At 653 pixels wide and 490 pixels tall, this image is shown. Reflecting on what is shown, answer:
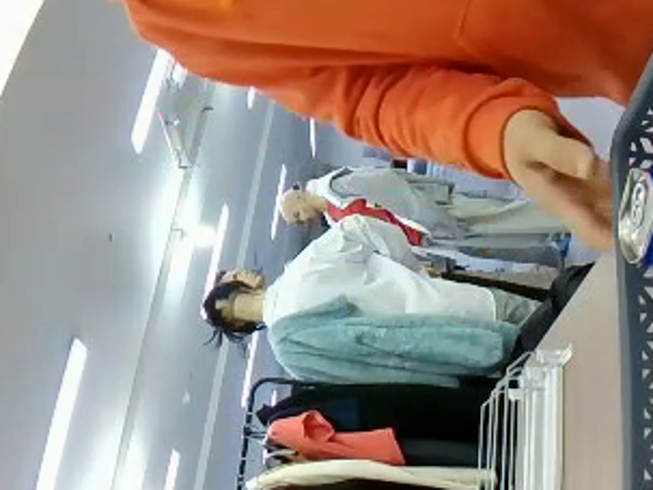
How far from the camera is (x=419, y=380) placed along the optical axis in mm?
1929

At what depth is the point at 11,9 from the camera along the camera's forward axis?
2614 millimetres

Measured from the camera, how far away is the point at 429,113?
24.96 inches

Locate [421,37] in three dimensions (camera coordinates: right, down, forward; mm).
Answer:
(78, -169, 621)

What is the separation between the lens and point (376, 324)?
1912 mm

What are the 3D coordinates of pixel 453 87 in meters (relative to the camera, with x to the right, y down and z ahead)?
(0.104, -0.129, 0.628)

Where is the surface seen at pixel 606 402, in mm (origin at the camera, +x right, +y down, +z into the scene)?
(336, 187, 883)

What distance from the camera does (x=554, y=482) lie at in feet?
3.441

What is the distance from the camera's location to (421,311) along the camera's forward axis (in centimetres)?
192.3

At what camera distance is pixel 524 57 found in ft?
2.066

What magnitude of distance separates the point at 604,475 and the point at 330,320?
3.688 ft

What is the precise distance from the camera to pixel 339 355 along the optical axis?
1920mm

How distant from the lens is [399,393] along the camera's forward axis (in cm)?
191.7
